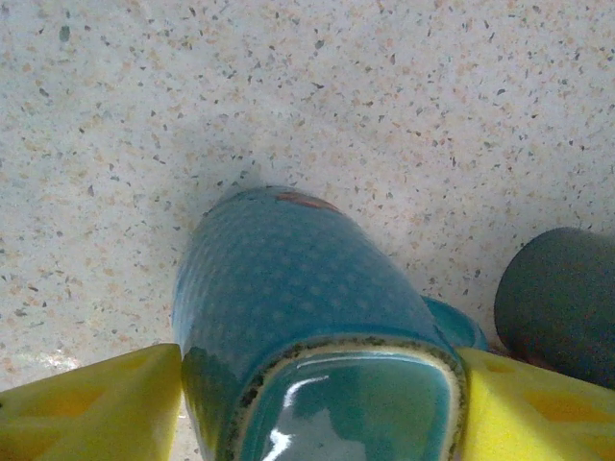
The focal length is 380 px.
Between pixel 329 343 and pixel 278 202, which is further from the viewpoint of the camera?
pixel 278 202

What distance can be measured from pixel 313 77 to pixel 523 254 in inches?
5.59

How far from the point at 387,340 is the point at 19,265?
0.489 feet

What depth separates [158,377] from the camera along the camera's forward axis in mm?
80

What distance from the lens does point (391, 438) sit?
0.08 m

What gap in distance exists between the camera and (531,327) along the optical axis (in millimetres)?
181

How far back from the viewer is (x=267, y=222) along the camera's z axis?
0.368ft

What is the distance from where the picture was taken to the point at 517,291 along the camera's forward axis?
0.628 ft

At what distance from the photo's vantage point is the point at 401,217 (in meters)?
0.18

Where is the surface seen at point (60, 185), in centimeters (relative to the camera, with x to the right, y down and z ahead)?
(-9.6, -1.7, 14.4)

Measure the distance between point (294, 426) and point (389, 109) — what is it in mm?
139

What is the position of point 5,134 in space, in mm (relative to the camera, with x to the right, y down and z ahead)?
(-111, -35, 136)

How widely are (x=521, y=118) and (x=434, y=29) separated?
6.3cm

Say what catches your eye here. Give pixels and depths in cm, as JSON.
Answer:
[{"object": "teal mug", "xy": [289, 279], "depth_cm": 8.5}]

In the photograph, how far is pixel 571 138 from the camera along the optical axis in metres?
0.19

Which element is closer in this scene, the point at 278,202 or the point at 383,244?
the point at 278,202

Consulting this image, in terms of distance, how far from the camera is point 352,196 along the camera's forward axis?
0.17 metres

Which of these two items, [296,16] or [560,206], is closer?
[296,16]
